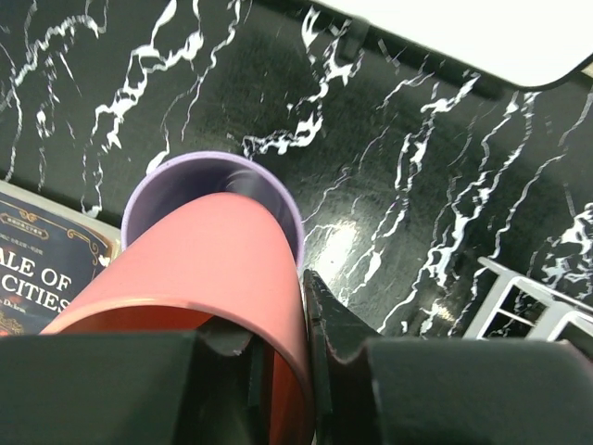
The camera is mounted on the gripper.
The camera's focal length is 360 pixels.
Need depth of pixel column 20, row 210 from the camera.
About 27.1 centimetres from the camera.
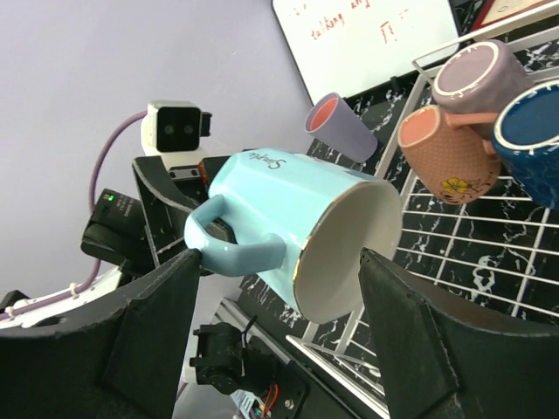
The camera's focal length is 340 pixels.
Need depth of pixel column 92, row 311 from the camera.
About 8.2 centimetres from the camera.
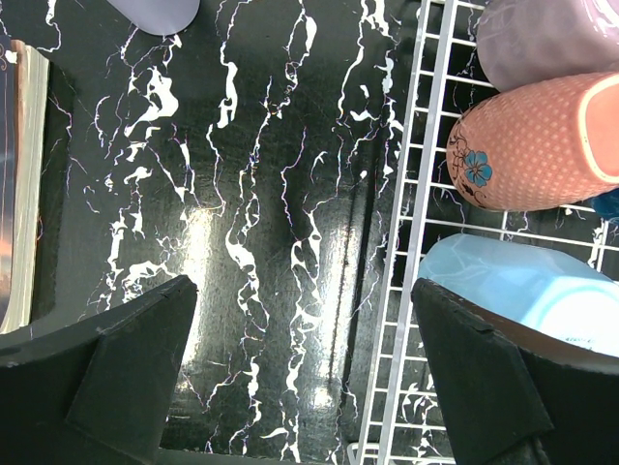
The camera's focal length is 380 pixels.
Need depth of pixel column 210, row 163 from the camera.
About 30.4 centimetres from the camera.
